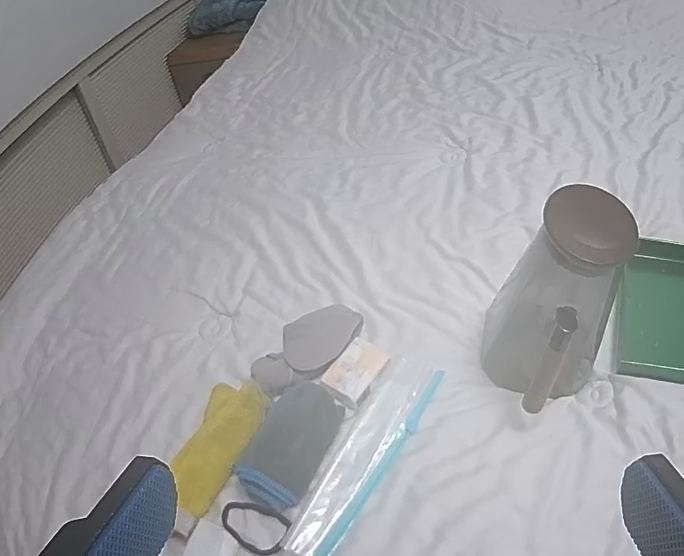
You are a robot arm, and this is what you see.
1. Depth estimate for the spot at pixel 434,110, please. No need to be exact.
91 centimeters.
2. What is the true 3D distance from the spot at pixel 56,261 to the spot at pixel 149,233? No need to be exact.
17 centimeters.
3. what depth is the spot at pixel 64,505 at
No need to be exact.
48 centimeters.
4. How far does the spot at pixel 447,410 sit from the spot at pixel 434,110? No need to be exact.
59 centimeters.
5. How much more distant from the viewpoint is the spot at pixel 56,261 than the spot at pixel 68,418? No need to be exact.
22 centimeters.
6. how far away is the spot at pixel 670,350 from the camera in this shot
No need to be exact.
48 centimeters.
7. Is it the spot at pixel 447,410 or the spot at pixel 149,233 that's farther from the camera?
The spot at pixel 149,233.
